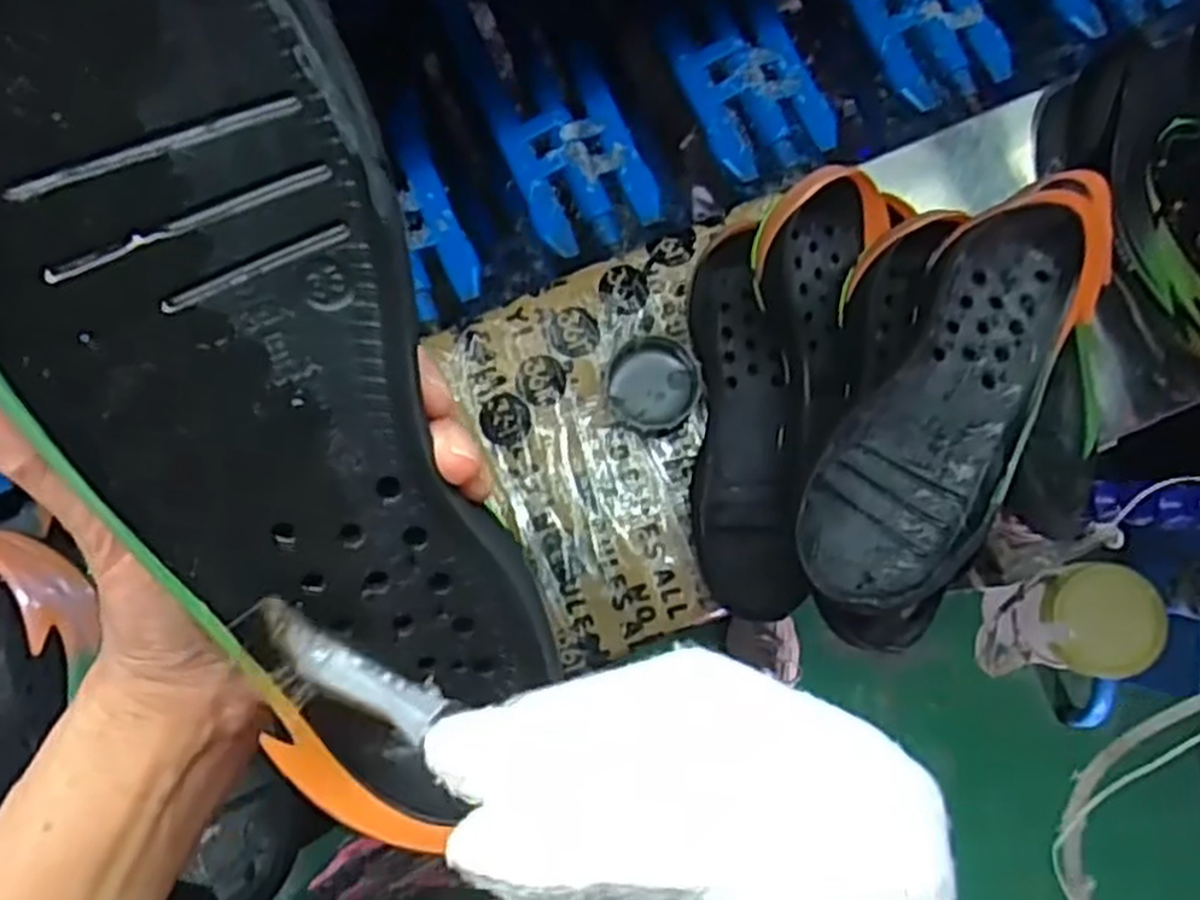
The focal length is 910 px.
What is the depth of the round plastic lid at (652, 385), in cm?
58.3
